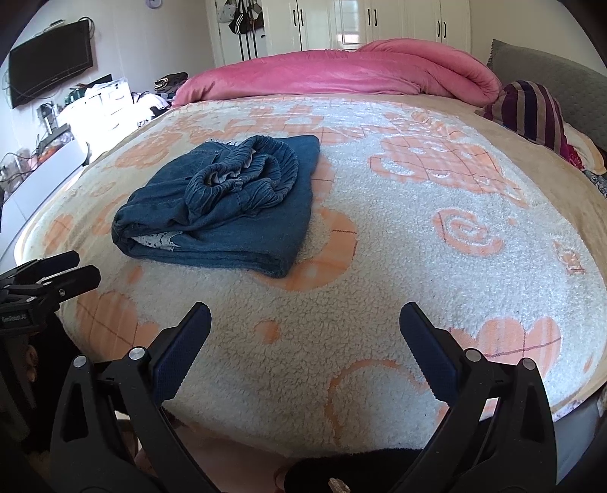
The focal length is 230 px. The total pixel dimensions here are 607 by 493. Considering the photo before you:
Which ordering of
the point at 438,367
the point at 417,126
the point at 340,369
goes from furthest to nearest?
the point at 417,126, the point at 340,369, the point at 438,367

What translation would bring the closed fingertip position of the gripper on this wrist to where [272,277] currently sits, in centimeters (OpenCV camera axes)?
(-2.3, -1.1, 3.9)

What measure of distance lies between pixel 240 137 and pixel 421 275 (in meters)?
0.386

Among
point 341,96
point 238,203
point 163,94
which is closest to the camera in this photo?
point 238,203

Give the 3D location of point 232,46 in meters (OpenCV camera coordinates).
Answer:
(-1.014, -2.802, 2.366)

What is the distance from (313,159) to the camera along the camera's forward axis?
0.895 feet

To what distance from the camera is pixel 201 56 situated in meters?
2.187

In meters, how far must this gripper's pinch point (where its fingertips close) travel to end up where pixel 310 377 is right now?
0.043

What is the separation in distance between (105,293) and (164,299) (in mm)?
87

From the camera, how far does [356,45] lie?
6.009 ft

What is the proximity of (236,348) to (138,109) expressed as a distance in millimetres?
1989

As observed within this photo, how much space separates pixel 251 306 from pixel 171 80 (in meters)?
2.582

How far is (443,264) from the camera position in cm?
15.7

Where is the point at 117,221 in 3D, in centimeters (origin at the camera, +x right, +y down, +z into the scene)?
(-16.7, -1.8, 16.0)

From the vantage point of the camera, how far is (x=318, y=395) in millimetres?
113

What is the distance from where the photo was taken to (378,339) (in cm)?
13.0

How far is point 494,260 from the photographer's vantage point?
15.0 cm

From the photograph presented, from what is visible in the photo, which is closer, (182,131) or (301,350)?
(301,350)

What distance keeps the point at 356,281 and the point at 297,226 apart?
0.211 feet

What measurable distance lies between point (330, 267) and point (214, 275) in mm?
90

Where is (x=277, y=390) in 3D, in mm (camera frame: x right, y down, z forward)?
(-15, 87, 116)

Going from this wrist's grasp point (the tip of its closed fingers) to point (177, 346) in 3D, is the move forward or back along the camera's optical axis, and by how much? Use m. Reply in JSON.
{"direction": "back", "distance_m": 0.058}

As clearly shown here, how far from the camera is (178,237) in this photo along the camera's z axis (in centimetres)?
17.3

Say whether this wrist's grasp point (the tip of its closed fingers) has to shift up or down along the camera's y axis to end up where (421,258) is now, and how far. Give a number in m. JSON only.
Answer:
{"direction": "up", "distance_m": 0.024}

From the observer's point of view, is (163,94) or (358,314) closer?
(358,314)

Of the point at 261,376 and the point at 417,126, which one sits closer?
the point at 261,376

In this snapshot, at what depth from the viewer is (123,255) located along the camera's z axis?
198 mm
